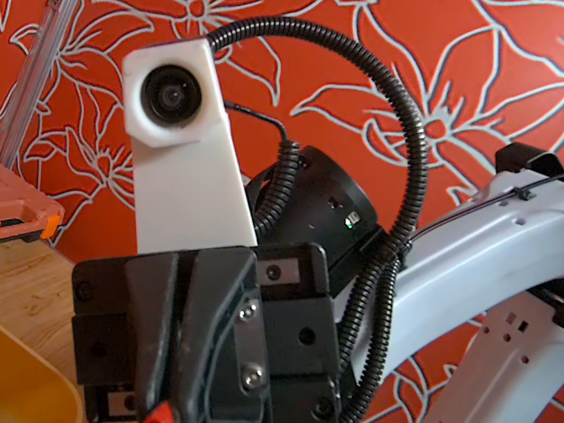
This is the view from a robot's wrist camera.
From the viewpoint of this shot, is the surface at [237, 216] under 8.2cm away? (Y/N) N.
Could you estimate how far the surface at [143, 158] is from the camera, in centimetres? 18.4cm.
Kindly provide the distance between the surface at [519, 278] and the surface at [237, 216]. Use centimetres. 23.6cm.
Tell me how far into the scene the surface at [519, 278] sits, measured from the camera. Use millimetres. 353mm.
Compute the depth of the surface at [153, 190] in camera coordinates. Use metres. 0.185m.
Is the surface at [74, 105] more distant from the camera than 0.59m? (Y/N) Y.
